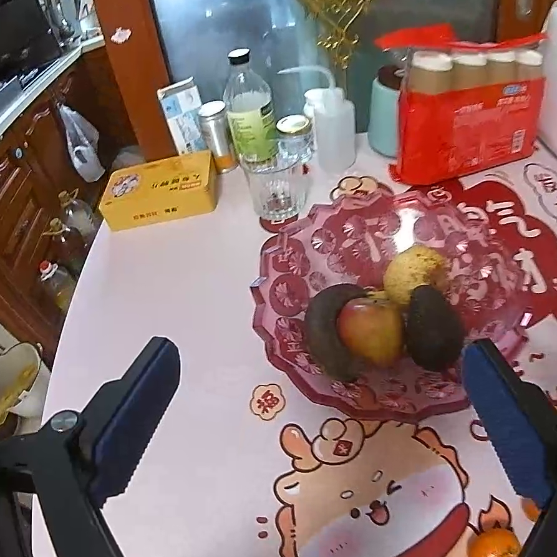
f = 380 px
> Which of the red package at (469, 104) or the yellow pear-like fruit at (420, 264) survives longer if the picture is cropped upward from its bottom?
the red package
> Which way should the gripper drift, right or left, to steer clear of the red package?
left
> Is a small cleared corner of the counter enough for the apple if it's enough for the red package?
yes
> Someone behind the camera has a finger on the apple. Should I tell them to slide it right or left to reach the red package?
right
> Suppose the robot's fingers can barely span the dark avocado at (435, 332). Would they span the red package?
no
